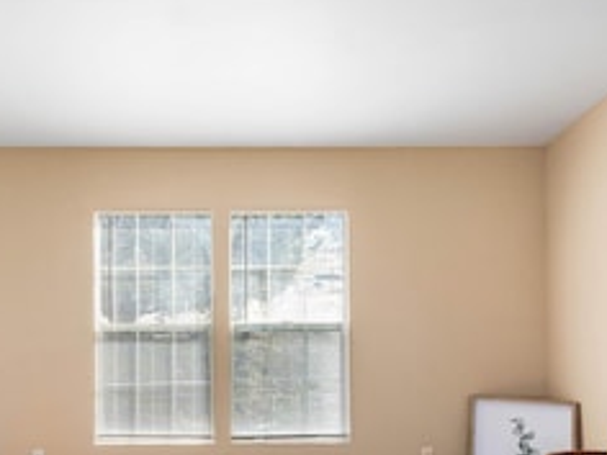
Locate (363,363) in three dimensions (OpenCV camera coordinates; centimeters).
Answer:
(39, 96, 495)

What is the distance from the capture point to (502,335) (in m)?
5.10

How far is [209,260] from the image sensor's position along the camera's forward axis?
16.1ft

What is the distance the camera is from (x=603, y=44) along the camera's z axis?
12.9 ft

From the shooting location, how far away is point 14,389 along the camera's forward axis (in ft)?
15.0

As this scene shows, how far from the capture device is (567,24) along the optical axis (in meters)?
3.71

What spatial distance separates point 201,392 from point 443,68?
8.33 feet

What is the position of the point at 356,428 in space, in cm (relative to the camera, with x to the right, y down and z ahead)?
(34, 139, 487)

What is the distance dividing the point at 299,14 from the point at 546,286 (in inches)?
110

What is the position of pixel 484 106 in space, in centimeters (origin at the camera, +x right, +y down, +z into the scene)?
(104, -69, 456)

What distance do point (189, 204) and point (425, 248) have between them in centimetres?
165

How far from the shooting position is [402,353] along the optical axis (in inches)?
196

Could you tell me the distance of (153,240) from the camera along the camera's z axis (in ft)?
16.0

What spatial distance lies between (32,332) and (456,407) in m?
2.94

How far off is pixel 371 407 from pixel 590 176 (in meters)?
1.99

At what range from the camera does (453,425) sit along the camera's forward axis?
195 inches

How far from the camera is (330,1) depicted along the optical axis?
3.34 meters

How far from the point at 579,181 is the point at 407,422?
1901 millimetres
